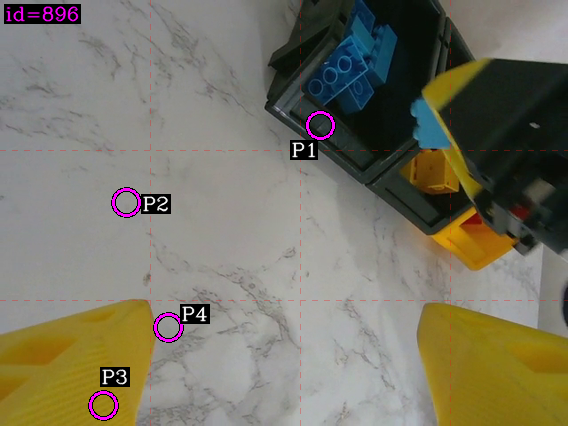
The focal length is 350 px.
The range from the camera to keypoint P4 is 21.8 cm.
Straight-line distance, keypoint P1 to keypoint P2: 14.9 cm.
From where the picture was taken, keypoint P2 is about 20.8 cm away.
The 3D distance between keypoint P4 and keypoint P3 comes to 15.4 cm.
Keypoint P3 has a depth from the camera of 7.2 cm.
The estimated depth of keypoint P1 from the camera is 26.7 cm.
